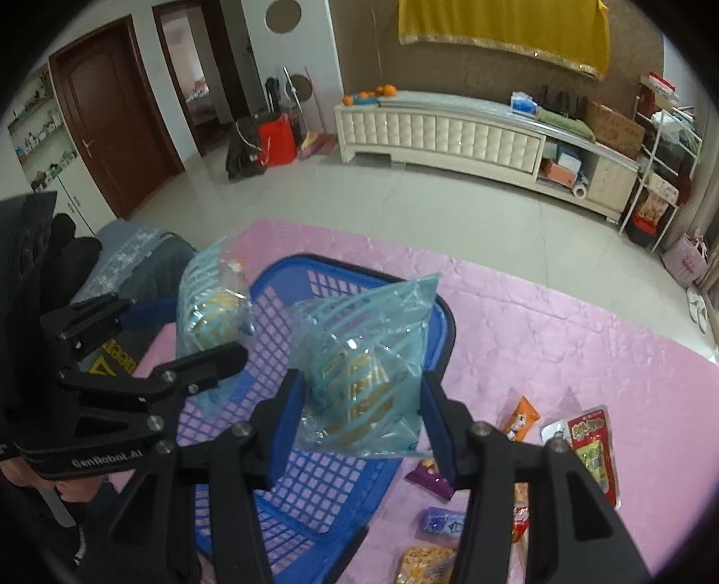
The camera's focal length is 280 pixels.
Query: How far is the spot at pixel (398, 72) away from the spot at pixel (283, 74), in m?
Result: 0.812
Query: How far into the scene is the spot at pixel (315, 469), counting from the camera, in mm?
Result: 250
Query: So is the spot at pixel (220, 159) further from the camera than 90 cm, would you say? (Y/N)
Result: Y
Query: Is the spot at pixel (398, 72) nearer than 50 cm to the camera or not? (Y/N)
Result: N
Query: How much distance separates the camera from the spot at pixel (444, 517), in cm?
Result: 19.1
